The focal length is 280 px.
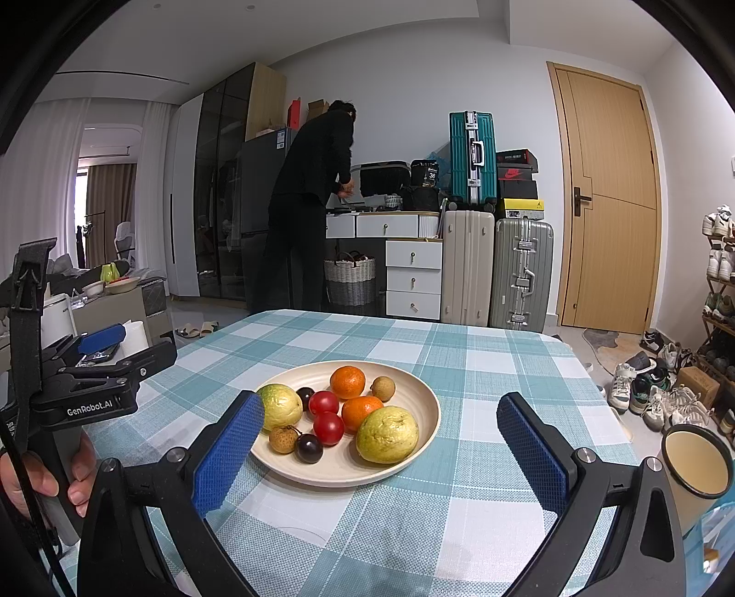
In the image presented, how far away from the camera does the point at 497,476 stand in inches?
8.64

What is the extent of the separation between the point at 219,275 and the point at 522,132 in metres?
3.144

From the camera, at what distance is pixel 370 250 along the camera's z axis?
204.1 cm

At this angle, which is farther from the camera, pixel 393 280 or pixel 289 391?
pixel 393 280

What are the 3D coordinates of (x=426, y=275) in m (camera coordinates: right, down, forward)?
(0.303, -0.283, 1.853)

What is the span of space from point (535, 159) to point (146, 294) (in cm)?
288.5

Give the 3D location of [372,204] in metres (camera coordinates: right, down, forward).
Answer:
(-0.073, -0.911, 2.137)

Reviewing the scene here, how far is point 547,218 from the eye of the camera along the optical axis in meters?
1.902

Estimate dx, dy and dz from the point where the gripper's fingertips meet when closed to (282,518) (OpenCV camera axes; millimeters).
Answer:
(-80, 124, 44)

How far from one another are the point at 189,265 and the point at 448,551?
11.339 feet

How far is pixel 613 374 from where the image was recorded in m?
1.221

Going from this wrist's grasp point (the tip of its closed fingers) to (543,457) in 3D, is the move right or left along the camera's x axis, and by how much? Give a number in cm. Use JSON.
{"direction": "right", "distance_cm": 4.7}

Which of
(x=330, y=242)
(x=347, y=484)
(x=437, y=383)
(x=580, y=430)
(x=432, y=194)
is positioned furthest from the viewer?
(x=330, y=242)

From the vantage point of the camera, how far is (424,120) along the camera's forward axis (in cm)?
193.6

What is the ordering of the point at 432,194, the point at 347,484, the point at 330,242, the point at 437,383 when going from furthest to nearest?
1. the point at 330,242
2. the point at 432,194
3. the point at 437,383
4. the point at 347,484

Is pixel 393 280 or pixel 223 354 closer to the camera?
pixel 223 354

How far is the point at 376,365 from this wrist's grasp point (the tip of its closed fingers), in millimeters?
251

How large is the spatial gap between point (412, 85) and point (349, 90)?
0.610 m

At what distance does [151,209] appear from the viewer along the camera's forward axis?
2433mm

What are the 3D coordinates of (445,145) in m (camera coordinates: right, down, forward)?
(0.525, -1.403, 1.954)

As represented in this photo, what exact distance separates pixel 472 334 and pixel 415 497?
16.04 inches

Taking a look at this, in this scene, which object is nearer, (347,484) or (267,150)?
(347,484)

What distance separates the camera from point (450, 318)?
6.192 feet

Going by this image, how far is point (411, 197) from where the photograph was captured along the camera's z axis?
1765mm

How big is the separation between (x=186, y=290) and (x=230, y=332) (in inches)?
118.01

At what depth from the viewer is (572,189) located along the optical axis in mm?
1762

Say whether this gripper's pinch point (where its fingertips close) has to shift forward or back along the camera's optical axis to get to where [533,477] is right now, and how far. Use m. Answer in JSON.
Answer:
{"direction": "back", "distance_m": 0.059}
